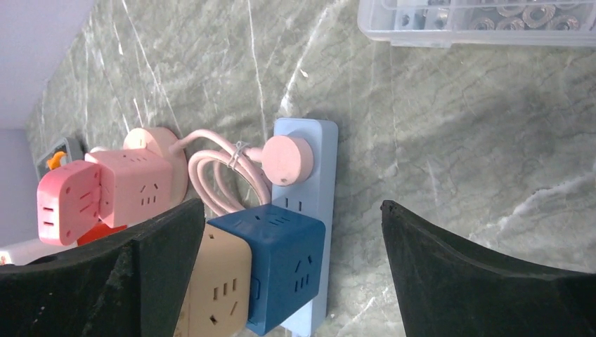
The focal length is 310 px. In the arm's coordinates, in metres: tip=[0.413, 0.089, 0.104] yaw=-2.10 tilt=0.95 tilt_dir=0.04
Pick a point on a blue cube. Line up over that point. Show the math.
Blue cube: at (282, 233)
Where the gripper would land: (372, 181)
Gap right in the image ≈ -0.030 m
Gap up in the image ≈ -0.027 m
Image right, in the arm's axes = (cos(yaw), sin(yaw)) = (cos(-2.10), sin(-2.10)) = (-0.505, -0.863)
Image up, in the arm's axes = (-sin(yaw), cos(yaw)) = (0.863, -0.505)
Move = gap right · image right + gap up · image up = -0.030 · (-0.505, -0.863) + (-0.027) · (0.863, -0.505) = (-0.008, 0.040) m
Target = tip + move = (0.413, 0.089) + (-0.008, 0.040) = (0.405, 0.129) m
Distance to move = √((-0.008)² + 0.040²) = 0.041 m
Lined up to begin with (within 0.02 m)? 0.041 ≥ 0.02, so no
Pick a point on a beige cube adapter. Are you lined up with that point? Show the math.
Beige cube adapter: at (214, 312)
Where the gripper would land: (372, 181)
Gap right in the image ≈ -0.034 m
Gap up in the image ≈ -0.057 m
Image right, in the arm's axes = (cos(yaw), sin(yaw)) = (cos(-2.10), sin(-2.10)) = (-0.505, -0.863)
Image up, in the arm's axes = (-sin(yaw), cos(yaw)) = (0.863, -0.505)
Move = gap right · image right + gap up · image up = -0.034 · (-0.505, -0.863) + (-0.057) · (0.863, -0.505) = (-0.032, 0.058) m
Target = tip + move = (0.413, 0.089) + (-0.032, 0.058) = (0.381, 0.147) m
Distance to move = √((-0.032)² + 0.058²) = 0.066 m
Lined up (within 0.02 m)? 0.066 ≥ 0.02, so no
